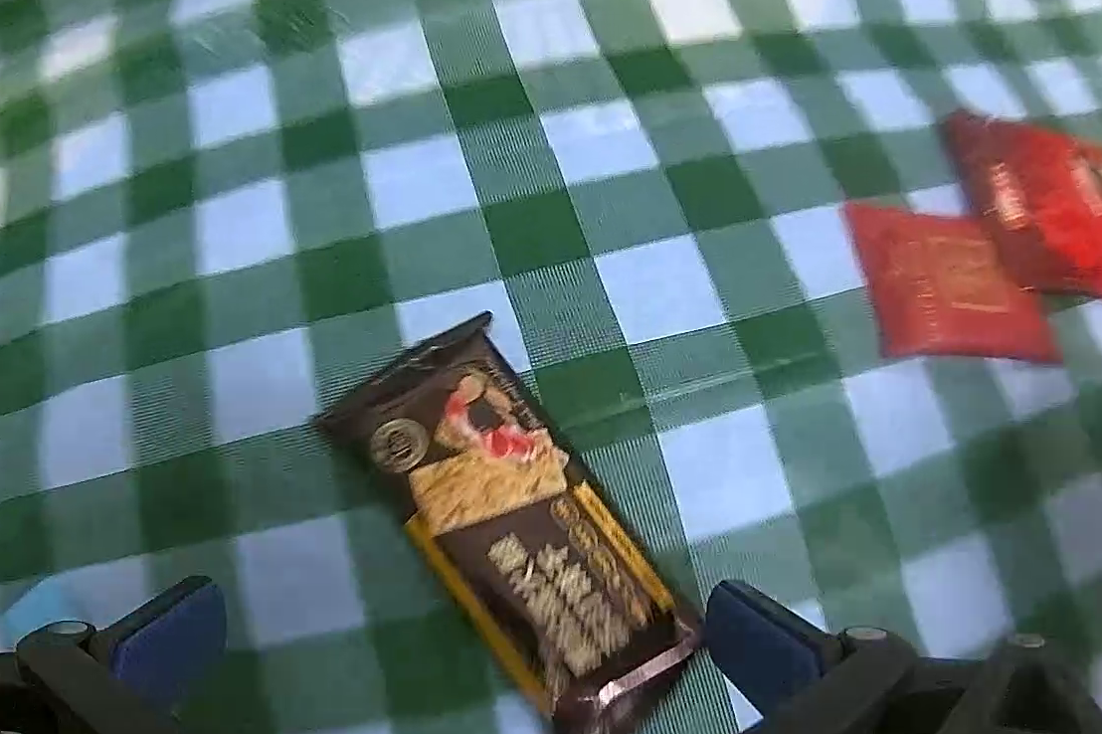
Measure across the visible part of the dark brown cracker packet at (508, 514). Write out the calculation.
Real span: about 11.4 cm
Opposite edges: (396, 359), (650, 709)
Span in the image = sqrt((650 - 396)^2 + (709 - 359)^2) = 432 px
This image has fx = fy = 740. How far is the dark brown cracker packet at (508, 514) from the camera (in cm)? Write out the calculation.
Depth = focal length * real span / span in the image = 740 * 11.4 / 432 = 19.5 cm
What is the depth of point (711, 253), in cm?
21.6
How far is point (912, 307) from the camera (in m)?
0.20
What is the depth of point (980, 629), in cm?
17.1
